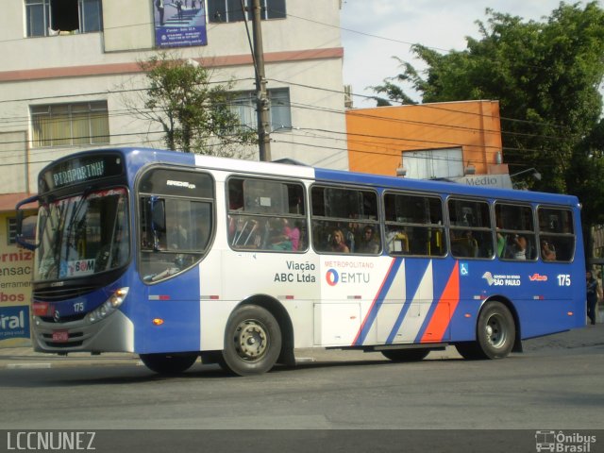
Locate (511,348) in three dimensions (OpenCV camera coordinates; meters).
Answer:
(4.00, 2.33, 15.97)

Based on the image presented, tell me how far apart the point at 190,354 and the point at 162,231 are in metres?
2.15

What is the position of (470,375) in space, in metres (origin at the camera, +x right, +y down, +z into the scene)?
(2.40, 2.12, 11.96)

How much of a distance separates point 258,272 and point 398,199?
3325mm

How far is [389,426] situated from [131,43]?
2367 centimetres

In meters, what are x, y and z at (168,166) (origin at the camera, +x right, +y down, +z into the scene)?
(-1.79, -0.80, 11.22)

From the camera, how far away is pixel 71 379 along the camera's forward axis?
13.3 m

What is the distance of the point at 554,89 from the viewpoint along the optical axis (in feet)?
115

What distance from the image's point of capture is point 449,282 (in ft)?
48.4

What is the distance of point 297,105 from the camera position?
2842 cm

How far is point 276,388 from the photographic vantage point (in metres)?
10.4

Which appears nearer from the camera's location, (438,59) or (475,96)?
(475,96)

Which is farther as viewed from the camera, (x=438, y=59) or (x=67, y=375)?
(x=438, y=59)

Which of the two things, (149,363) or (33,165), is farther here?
(33,165)

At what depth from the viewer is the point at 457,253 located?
14.9 meters

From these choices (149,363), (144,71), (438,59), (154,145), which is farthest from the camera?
(438,59)

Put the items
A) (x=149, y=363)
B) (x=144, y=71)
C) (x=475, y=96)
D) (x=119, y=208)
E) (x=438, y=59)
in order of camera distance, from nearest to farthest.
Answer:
1. (x=119, y=208)
2. (x=149, y=363)
3. (x=144, y=71)
4. (x=475, y=96)
5. (x=438, y=59)

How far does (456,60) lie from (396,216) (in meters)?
32.4

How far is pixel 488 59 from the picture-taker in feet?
120

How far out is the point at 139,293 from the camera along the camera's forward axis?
10.6m

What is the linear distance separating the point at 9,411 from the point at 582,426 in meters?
5.72

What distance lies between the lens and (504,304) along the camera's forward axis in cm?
1593

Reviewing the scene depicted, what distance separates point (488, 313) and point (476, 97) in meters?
22.6
